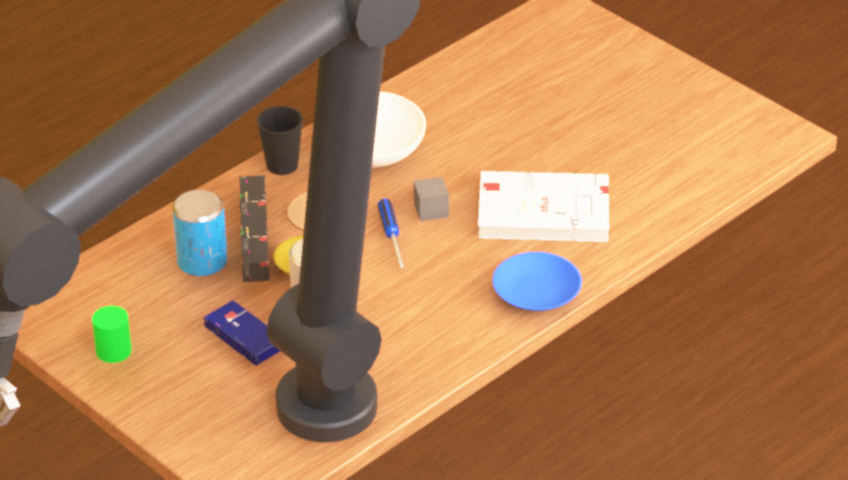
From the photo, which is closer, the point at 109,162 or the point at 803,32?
the point at 109,162

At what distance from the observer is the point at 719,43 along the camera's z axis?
577.0cm

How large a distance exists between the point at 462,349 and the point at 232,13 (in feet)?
8.09

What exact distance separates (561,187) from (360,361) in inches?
22.85

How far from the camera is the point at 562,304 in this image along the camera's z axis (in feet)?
11.80

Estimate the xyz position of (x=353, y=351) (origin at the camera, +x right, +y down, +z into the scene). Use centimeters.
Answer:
(-9.4, 14.8, 334.3)

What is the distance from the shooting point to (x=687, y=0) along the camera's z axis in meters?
5.91

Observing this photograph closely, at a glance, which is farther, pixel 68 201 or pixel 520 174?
pixel 520 174

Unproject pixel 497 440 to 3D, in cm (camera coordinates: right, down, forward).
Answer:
(13.9, 38.0, 477.0)

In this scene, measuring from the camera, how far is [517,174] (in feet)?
12.56

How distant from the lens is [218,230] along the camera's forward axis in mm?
3643

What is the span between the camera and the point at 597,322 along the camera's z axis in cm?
502.8

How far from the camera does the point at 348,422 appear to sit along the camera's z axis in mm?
3399

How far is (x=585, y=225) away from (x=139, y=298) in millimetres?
666

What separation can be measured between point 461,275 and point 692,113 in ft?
1.77

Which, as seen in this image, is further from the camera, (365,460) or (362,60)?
(365,460)

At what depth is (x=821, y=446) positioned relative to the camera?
475.2 cm
